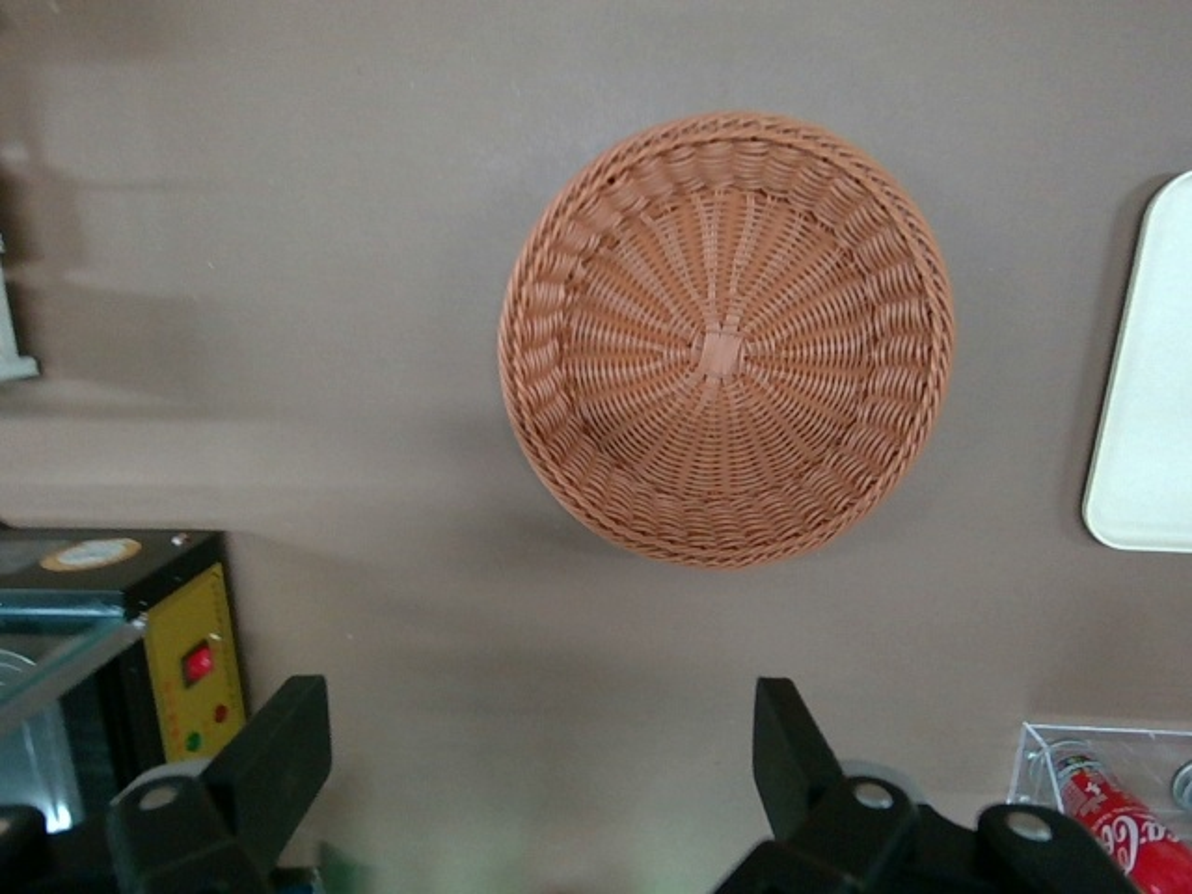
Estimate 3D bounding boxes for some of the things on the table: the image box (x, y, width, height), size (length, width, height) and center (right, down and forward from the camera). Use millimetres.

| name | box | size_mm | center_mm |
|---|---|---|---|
| round wicker basket | [499, 114, 455, 454] | [284, 282, 56] | [84, -66, 494] |

